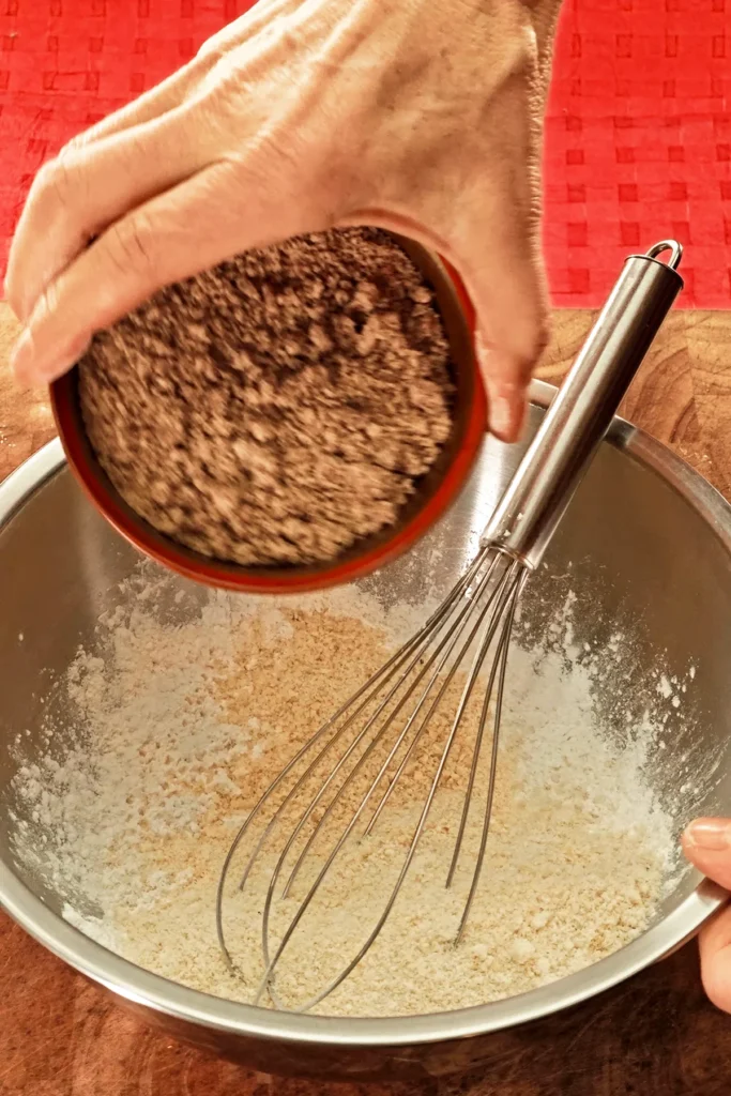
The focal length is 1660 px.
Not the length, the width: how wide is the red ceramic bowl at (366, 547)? 102 mm.
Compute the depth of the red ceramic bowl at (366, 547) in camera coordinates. 447 mm.
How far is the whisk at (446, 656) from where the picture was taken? 477 mm.
